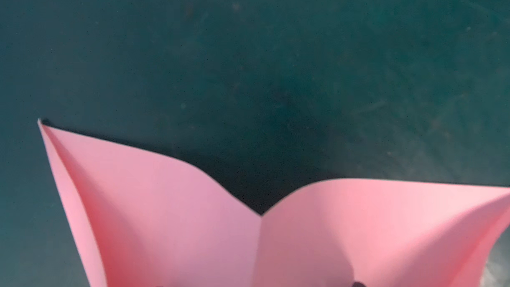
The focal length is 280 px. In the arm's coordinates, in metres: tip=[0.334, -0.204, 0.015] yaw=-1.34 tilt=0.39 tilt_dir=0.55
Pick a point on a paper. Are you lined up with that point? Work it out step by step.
Paper: pixel (417, 259)
Spot straight below the gripper: (254, 286)
Gap right in the image ≈ 0.052 m
Gap up in the image ≈ 0.011 m
Image right, in the arm's axes = (cos(yaw), sin(yaw)) = (cos(-1.34), sin(-1.34)) = (0.229, -0.973)
Image up, in the arm's axes = (-sin(yaw), cos(yaw)) = (0.973, 0.229)
Move = gap right * image right + gap up * image up = 0.052 * (0.229, -0.973) + 0.011 * (0.973, 0.229) = (0.023, -0.048) m
Goal = tip + move = (0.334, -0.204) + (0.023, -0.048) = (0.357, -0.252) m
Length of the move = sqrt(0.023^2 + (-0.048)^2) = 0.053 m
Lined up (within 0.02 m)? 0.053 >= 0.02, so no
